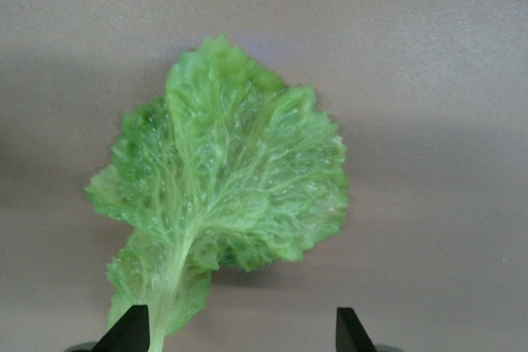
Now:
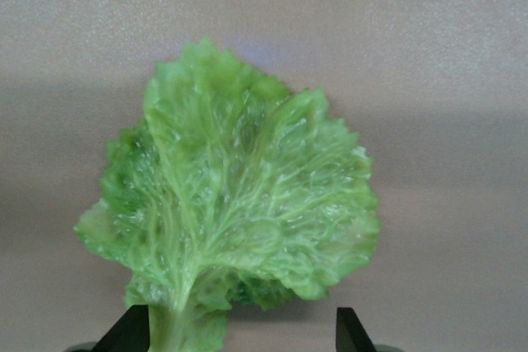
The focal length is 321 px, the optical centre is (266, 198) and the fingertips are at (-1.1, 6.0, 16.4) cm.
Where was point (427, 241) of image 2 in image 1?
[386, 220]
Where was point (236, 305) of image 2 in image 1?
[223, 267]
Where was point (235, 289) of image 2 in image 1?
[224, 253]
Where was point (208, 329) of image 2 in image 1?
[196, 289]
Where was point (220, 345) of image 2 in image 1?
[203, 305]
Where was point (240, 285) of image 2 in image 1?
[228, 249]
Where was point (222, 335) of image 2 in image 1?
[206, 296]
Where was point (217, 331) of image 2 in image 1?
[203, 292]
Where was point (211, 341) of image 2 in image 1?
[197, 301]
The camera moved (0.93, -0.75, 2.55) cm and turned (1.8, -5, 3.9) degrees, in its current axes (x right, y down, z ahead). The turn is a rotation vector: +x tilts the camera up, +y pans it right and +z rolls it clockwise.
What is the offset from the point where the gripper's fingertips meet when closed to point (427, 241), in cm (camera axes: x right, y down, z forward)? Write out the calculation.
In image 1: (386, 220)
Lens distortion: small
Corrected for the turn = (386, 220) rotated by (-1.8, 5, -3.9) degrees = (421, 222)
Parallax in y = 222 - 241 = -19 px
Pixels from centre = 222 - 198 = 24 px
Depth = (focal length × move down - pixels from centre × move ahead) / parallax = (321 × (-0.75) - 24 × 2.55) / (-19) = (-240.75 - 61.2) / (-19) = -301.95 / (-19) = 15.9 cm
Right of the camera = (x - centre x) × depth / focal length = (427 - 266) × 15.9 / 321 = 8.0 cm
Down from the camera = (y - centre y) × depth / focal length = (241 - 198) × 15.9 / 321 = 2.1 cm
Offset = (right, down, depth) - fingertips = (8.0, 2.1, 15.9) - (-1.1, 6.0, 16.4) = (9.1, -3.9, -0.5) cm
Between the fingers? no
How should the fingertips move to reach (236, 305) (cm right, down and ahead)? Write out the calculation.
In image 1: (223, 267)
Lens distortion: small
Corrected for the turn = (223, 267) rotated by (-1.8, 5, -3.9) degrees = (256, 279)
Parallax in y = 279 - 305 = -26 px
Pixels from centre = 279 - 198 = 81 px
Depth = (focal length × move down - pixels from centre × move ahead) / parallax = (321 × (-0.75) - 81 × 2.55) / (-26) = (-240.75 - 206.55) / (-26) = -447.3 / (-26) = 17.2 cm
Right of the camera = (x - centre x) × depth / focal length = (236 - 266) × 17.2 / 321 = -1.6 cm
Down from the camera = (y - centre y) × depth / focal length = (305 - 198) × 17.2 / 321 = 5.7 cm
Offset = (right, down, depth) - fingertips = (-1.6, 5.7, 17.2) - (-1.1, 6.0, 16.4) = (-0.5, -0.3, 0.8) cm
Between the fingers? maybe
